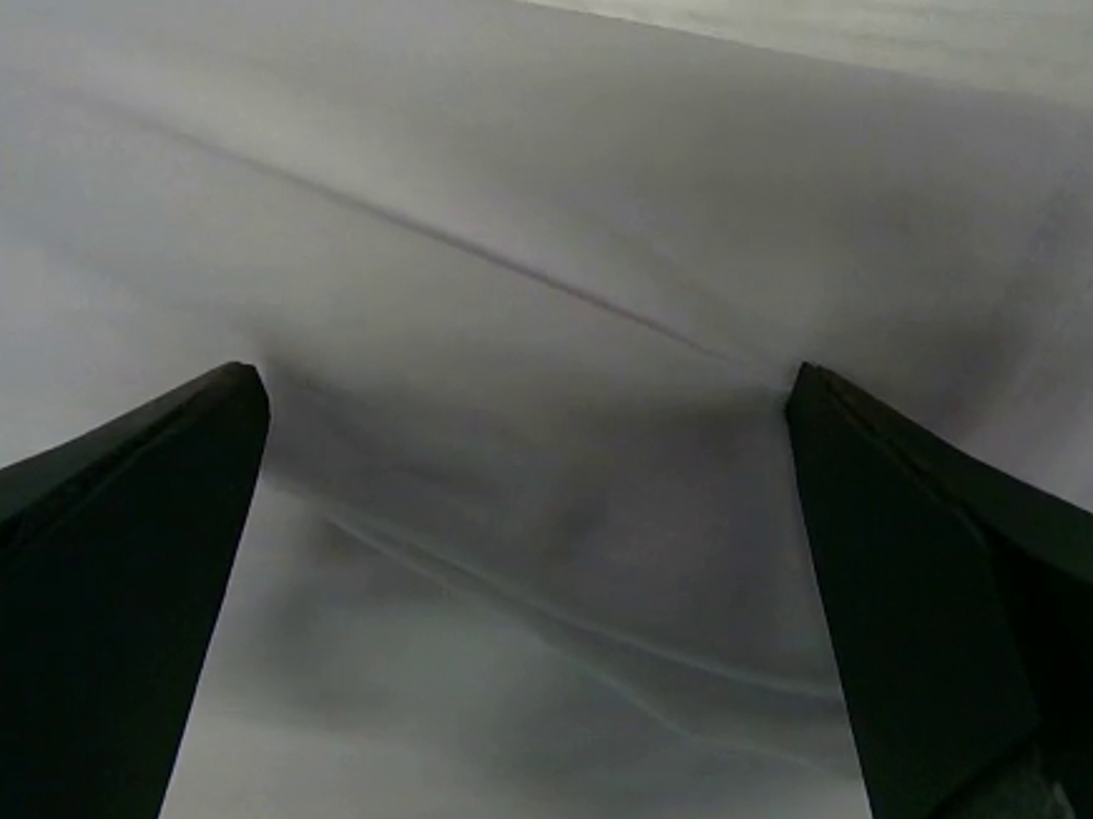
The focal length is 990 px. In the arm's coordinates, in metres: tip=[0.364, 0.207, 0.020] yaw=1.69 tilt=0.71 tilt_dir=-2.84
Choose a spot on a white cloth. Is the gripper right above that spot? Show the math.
White cloth: pixel (526, 254)
Spot straight below the gripper: (534, 381)
Gap right in the picture: about -0.002 m
Gap up in the picture: about 0.020 m
Picture right, in the arm's axes = (cos(yaw), sin(yaw)) = (cos(1.69), sin(1.69)) = (-0.119, 0.993)
Picture up, in the arm's axes = (-sin(yaw), cos(yaw)) = (-0.993, -0.119)
Move = gap right * picture right + gap up * picture up = -0.002 * (-0.119, 0.993) + 0.020 * (-0.993, -0.119) = (-0.020, -0.004) m
Target = tip + move = (0.364, 0.207) + (-0.020, -0.004) = (0.344, 0.203) m
Distance to move = sqrt((-0.020)^2 + (-0.004)^2) = 0.02040 m
Lined up (within 0.02 m)? 0.02040 >= 0.02, so no
